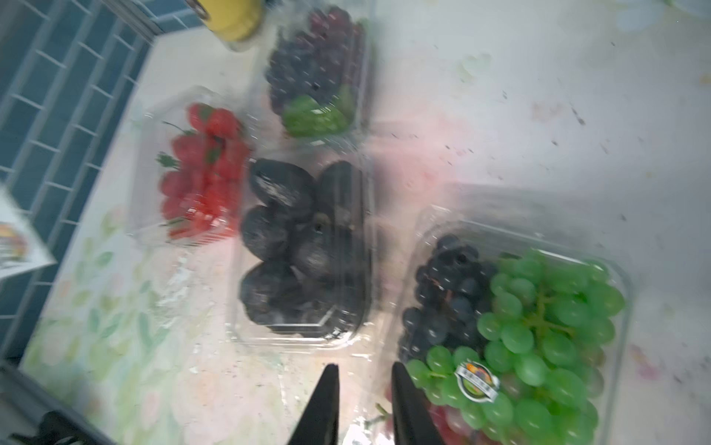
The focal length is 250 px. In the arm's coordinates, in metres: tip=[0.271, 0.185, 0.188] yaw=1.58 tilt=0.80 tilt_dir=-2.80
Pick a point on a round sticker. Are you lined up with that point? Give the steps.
Round sticker: pixel (477, 382)
Where the gripper would land if lowered straight down: (406, 338)
Offset right in the picture ~ 0.048 m
Offset up in the picture ~ -0.019 m
Picture right, in the arm's axes = (cos(yaw), sin(yaw)) = (cos(1.58), sin(1.58)) = (-0.009, 1.000)
Picture up, in the arm's axes = (-sin(yaw), cos(yaw)) = (-1.000, -0.009)
Move = offset right * picture right + offset up * picture up = 0.048 * (-0.009, 1.000) + (-0.019) * (-1.000, -0.009) = (0.019, 0.048) m
New position = tip + move = (0.271, 0.185) + (0.019, 0.048) = (0.290, 0.233) m
Distance to move = sqrt(0.019**2 + 0.048**2) = 0.052 m
Lined up (within 0.02 m)? 0.052 >= 0.02, so no
